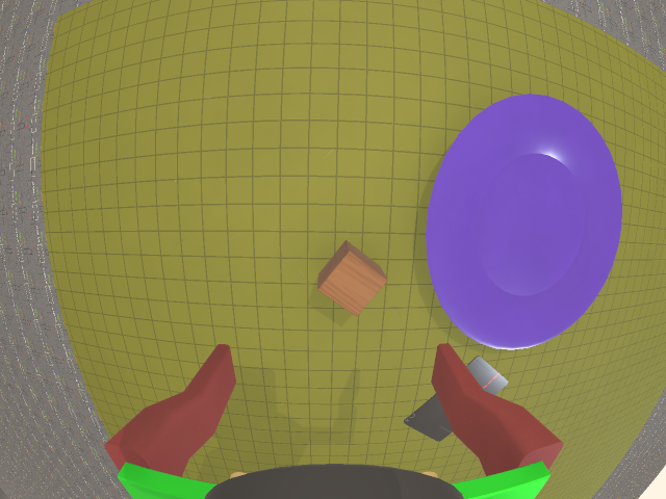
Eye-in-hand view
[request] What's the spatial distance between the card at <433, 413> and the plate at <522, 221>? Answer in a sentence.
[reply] The actual distance between the card at <433, 413> and the plate at <522, 221> is close to 17.1 cm.
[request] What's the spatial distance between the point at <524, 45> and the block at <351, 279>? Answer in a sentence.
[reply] The actual distance between the point at <524, 45> and the block at <351, 279> is close to 21.0 cm.
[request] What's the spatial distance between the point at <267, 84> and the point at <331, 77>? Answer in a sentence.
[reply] The actual distance between the point at <267, 84> and the point at <331, 77> is close to 3.9 cm.
